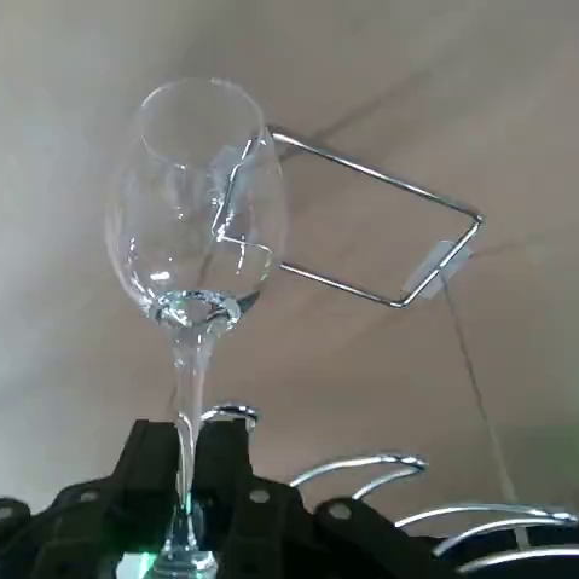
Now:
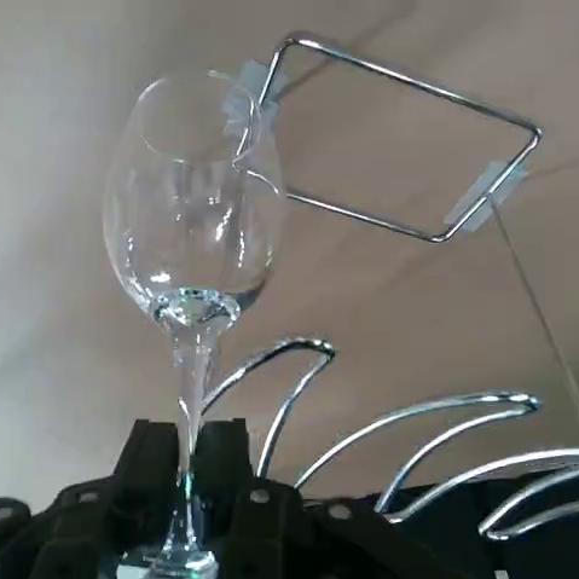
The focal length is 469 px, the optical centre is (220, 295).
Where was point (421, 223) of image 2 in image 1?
[382, 289]
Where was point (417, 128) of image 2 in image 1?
[376, 209]
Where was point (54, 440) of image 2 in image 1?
[37, 475]
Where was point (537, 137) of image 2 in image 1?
[478, 222]
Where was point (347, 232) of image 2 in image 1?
[317, 294]
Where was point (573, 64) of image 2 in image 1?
[502, 167]
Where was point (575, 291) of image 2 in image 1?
[525, 357]
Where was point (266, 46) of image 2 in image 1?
[245, 136]
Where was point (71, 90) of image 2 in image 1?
[77, 160]
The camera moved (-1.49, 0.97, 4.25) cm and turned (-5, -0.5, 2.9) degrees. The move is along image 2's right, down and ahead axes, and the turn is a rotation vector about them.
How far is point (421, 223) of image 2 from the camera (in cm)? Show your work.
Match in image 1: (382, 289)
Lens distortion: small
Without the rotation = (382, 289) rotated by (5, 0.5, -2.9) degrees = (386, 239)
Shift in x = 386 - 421 = -35 px
Pixels from centre = 386 - 220 = 166 px
Depth = (focal length × move right - pixels from centre × move ahead) / shift = (469 × (-1.49) - 166 × 4.25) / (-35) = (-698.81 - 705.5) / (-35) = -1404.31 / (-35) = 40.1 cm
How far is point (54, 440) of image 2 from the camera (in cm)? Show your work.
Match in image 1: (37, 475)
Lens distortion: small
Without the rotation = (37, 475) rotated by (5, 0.5, -2.9) degrees = (55, 437)
Shift in y = 437 - 440 = -3 px, too small to triangulate
Depth by eye ≈ 86.5 cm
